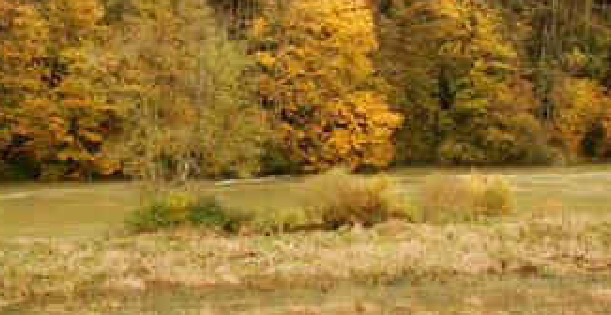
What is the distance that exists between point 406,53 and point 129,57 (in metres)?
28.8

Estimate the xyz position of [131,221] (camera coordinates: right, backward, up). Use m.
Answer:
(-6.73, -39.79, -2.47)

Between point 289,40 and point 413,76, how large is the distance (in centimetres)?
877

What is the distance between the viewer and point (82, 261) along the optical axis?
33655 millimetres

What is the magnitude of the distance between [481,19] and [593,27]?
10.5 meters

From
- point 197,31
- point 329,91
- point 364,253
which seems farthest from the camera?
point 329,91

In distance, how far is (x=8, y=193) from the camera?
5193 centimetres

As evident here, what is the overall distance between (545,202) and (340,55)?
20.6 metres

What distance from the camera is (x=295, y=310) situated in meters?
28.3

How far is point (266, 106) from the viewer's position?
61.4 meters

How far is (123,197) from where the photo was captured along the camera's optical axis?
50.1 m

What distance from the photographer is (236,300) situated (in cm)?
2950

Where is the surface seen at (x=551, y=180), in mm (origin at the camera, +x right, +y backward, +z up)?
(13575, -56513, -1244)

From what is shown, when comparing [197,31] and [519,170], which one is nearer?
[197,31]

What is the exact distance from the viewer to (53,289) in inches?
1200

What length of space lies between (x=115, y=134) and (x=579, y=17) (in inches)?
1350

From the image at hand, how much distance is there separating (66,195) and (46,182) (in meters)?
5.95

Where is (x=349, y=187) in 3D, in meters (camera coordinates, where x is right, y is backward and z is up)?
(1.76, -40.67, -1.19)

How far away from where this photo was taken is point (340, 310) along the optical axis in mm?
28296

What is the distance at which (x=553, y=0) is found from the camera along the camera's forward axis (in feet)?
235

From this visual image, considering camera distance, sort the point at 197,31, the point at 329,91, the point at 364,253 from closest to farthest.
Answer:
the point at 364,253
the point at 197,31
the point at 329,91

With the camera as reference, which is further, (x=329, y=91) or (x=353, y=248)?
(x=329, y=91)

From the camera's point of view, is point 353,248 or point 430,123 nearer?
point 353,248
